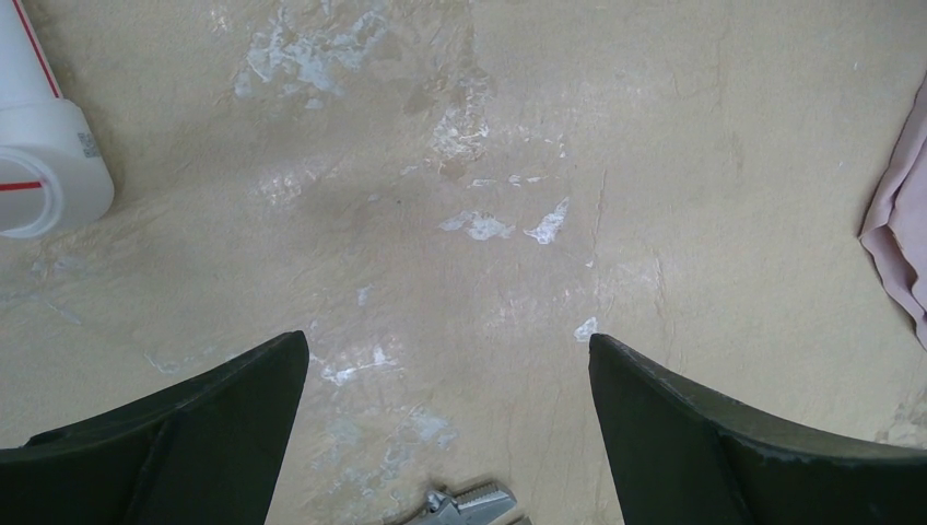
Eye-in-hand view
Input: I need to center on the pink cloth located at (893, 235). Shift left or right? Reply in plain English.
Output: It's right for the pink cloth.
Input: how much further forward from the fingertips to the pink cloth
Round it. Reply in plain English.
Output: 14 centimetres in the pointing direction.
